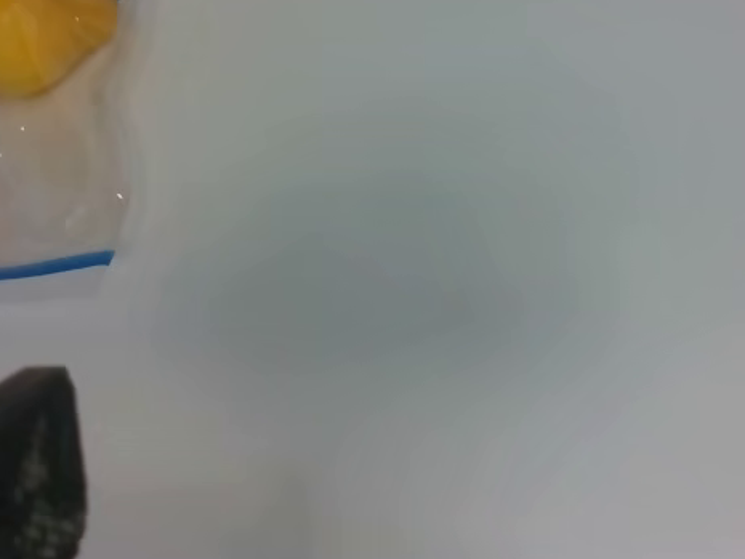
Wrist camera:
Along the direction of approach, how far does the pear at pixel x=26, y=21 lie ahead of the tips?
14.2in
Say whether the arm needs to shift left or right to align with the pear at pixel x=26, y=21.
left
